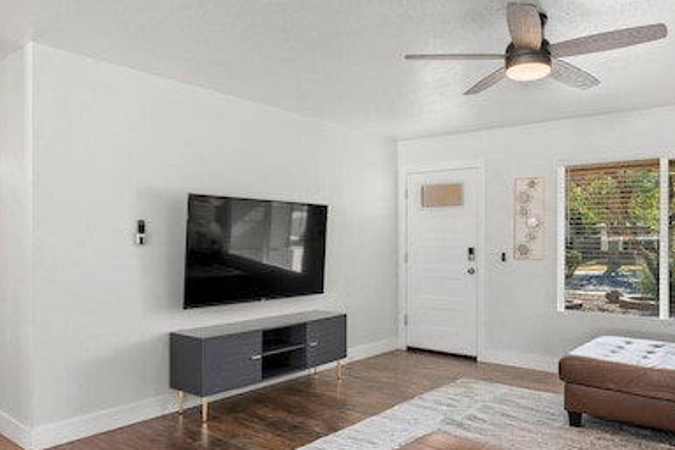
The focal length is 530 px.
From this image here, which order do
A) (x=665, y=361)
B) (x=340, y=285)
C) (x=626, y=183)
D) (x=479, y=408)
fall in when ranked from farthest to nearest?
(x=340, y=285) > (x=626, y=183) > (x=479, y=408) > (x=665, y=361)

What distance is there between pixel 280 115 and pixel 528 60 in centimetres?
279

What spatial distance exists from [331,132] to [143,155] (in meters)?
2.03

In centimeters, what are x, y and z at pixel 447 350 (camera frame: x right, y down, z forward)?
(123, 139, 576)

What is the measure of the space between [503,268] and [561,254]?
62 cm

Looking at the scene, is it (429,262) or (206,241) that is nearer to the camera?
(206,241)

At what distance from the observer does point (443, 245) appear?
5.87 meters

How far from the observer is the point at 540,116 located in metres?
4.91

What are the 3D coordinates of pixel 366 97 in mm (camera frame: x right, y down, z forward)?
(258, -1050, 4452)

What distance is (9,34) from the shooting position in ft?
10.9

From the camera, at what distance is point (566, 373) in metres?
3.44

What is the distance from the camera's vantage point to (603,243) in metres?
4.77

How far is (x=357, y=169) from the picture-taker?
5.76 metres

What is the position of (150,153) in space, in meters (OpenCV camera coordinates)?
(-1.33, -0.51, 4.03)

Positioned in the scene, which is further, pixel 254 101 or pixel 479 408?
pixel 254 101

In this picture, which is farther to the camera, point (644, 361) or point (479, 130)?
point (479, 130)

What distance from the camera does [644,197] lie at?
4.56 meters

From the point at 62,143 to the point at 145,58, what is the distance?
75cm

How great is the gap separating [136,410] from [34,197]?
61.7 inches

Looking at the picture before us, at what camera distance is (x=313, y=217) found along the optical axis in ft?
16.5

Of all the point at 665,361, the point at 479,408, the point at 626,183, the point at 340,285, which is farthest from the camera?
the point at 340,285

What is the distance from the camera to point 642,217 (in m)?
4.56

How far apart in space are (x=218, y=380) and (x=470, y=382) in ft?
7.15
